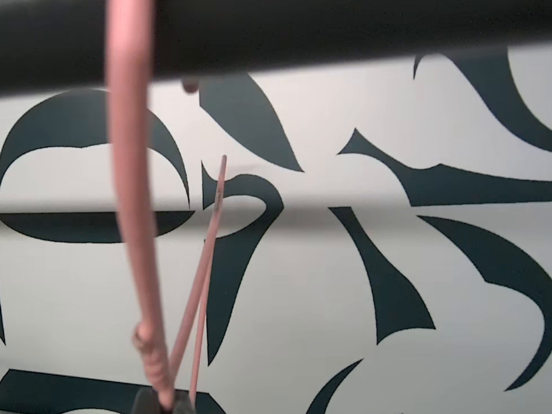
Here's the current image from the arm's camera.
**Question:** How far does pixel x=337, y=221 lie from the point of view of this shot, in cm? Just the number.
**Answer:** 33.5

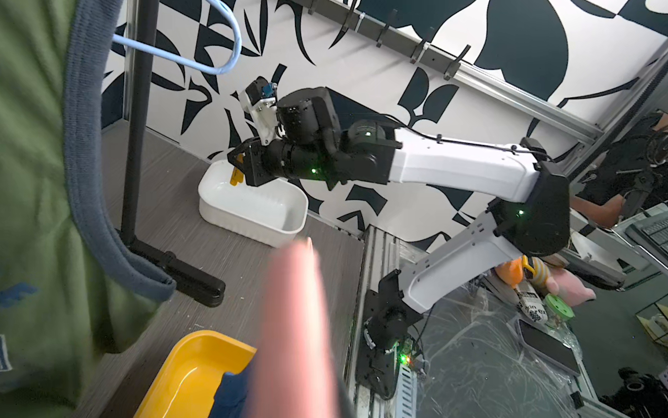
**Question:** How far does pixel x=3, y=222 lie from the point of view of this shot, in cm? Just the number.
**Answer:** 19.2

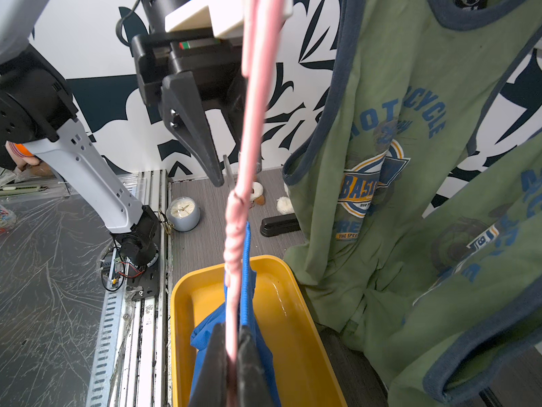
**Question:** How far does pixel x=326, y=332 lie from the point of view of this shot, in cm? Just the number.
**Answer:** 48.0

